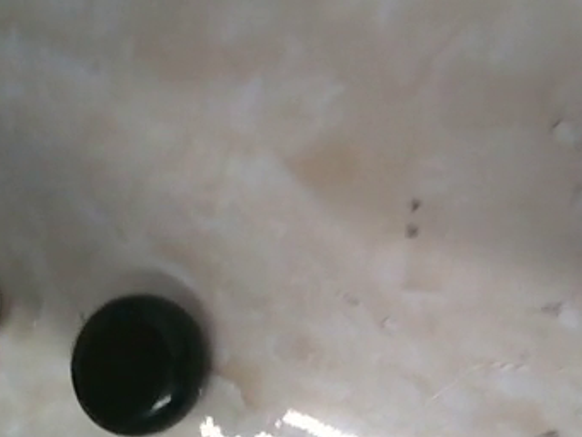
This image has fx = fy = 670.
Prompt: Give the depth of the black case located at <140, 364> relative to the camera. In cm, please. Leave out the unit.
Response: 23

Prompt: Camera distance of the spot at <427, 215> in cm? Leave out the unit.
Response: 21

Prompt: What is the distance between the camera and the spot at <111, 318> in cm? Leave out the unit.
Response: 24

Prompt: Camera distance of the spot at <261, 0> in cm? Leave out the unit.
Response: 24

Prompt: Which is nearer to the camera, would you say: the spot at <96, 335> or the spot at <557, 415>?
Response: spot at <557, 415>

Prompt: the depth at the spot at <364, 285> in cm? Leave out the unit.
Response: 22

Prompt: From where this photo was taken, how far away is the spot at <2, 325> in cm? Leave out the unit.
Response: 29

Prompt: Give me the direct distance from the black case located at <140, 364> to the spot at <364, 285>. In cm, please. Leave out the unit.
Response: 8

